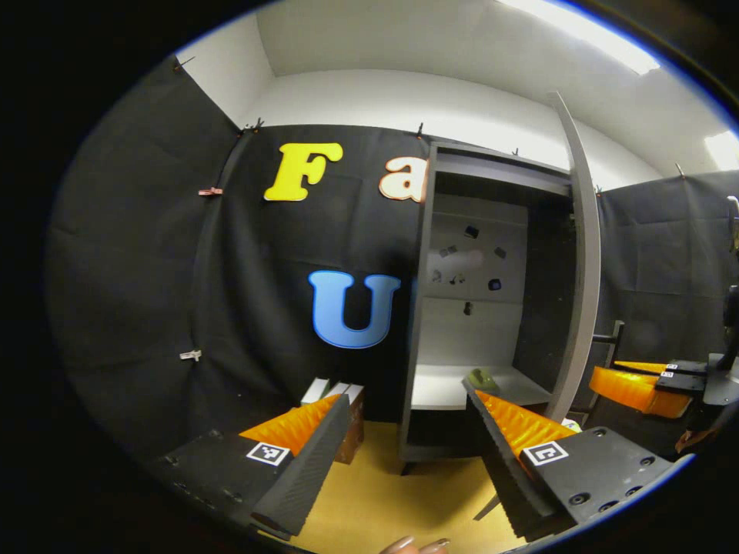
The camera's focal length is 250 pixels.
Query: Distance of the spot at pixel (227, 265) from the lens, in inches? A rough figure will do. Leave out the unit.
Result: 34
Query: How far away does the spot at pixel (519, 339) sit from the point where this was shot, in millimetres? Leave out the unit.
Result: 696
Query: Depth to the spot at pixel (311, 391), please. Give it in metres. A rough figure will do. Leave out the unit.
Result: 0.62
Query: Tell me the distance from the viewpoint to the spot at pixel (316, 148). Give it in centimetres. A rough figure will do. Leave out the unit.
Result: 92
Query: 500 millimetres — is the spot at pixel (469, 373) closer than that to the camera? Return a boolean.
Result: false
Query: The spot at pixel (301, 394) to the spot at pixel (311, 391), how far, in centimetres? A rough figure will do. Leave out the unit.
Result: 35
